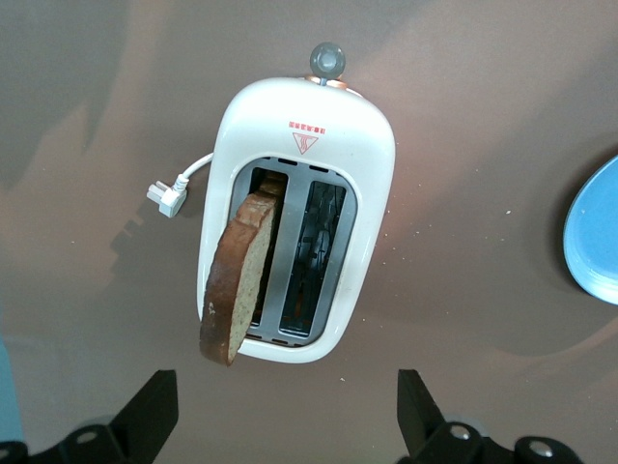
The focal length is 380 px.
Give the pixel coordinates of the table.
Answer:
[463,107]

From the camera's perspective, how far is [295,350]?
0.307 meters

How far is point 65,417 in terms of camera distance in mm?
570

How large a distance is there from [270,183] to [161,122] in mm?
194

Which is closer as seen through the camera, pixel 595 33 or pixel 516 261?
pixel 595 33

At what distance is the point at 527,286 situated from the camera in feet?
1.494

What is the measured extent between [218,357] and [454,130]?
323 mm

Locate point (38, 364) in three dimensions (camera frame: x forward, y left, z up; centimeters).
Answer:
(53.5, 39.5, -18.5)

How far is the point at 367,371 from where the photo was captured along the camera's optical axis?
0.512 meters

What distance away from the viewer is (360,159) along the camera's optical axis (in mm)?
249

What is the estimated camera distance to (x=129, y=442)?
0.373 feet

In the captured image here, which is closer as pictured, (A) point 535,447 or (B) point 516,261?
(A) point 535,447

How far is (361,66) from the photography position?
1.235ft

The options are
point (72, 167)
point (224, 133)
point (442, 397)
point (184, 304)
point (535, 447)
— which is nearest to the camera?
point (535, 447)

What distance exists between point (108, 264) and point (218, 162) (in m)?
0.301

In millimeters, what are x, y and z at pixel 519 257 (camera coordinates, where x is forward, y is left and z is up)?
(442, -247, -25)

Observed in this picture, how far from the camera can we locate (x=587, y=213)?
413 mm

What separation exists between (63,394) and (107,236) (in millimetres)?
283

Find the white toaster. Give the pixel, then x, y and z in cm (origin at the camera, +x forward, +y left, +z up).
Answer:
(300, 217), at (27.1, 0.8, 1.3)
